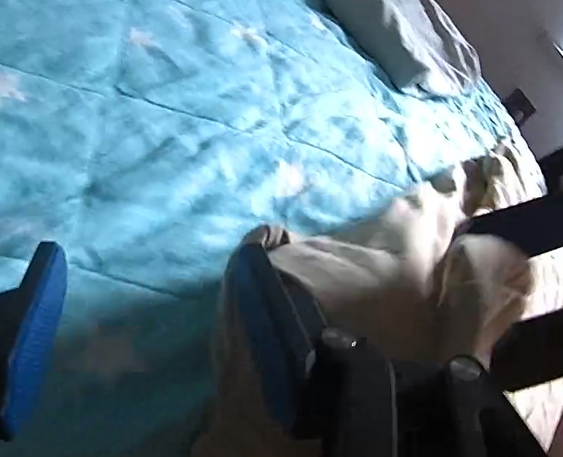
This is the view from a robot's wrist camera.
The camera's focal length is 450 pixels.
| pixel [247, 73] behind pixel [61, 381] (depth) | 120 mm |
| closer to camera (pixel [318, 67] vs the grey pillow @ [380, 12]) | pixel [318, 67] |
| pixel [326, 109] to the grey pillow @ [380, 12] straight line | 149 mm |
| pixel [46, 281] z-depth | 94 mm |
